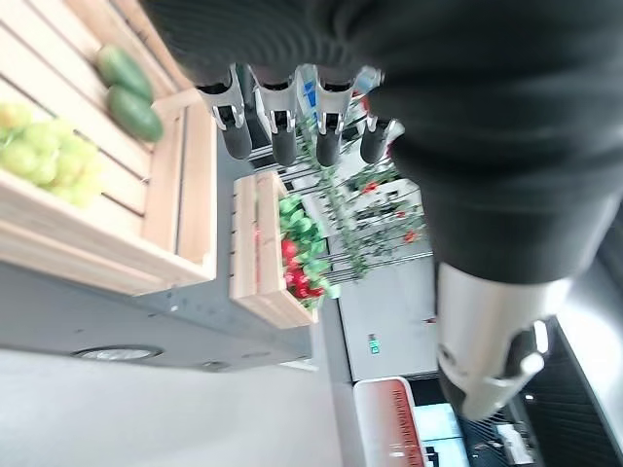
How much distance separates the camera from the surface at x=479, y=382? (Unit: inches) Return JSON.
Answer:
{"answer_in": 3.7}
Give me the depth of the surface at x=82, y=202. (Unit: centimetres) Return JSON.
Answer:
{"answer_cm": 31.7}
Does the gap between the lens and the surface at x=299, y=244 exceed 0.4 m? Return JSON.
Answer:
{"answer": true}
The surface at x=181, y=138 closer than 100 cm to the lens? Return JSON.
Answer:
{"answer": true}
